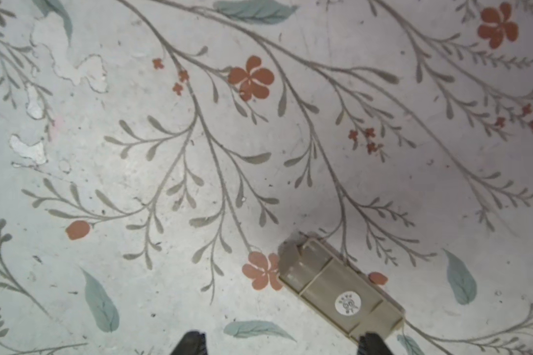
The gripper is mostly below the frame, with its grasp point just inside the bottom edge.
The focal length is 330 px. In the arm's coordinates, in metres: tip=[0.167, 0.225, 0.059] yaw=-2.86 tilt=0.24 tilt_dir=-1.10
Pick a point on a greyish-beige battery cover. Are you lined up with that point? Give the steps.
Greyish-beige battery cover: pixel (336, 289)
Going straight down, the gripper lands at: (283, 272)
Offset right in the image ≈ 0.022 m
Offset up in the image ≈ -0.009 m
Image right, in the arm's axes = (cos(yaw), sin(yaw)) = (cos(-2.86), sin(-2.86)) = (-0.961, -0.278)
Image up, in the arm's axes = (-sin(yaw), cos(yaw)) = (0.278, -0.961)
Move = offset right · image right + offset up · image up = 0.022 · (-0.961, -0.278) + (-0.009) · (0.278, -0.961) = (-0.024, 0.003) m
Goal = tip + move = (0.167, 0.225) + (-0.024, 0.003) = (0.143, 0.228) m
Length of the move = √((-0.024)² + 0.003²) = 0.024 m
Lined up (within 0.02 m)? 0.024 ≥ 0.02, so no
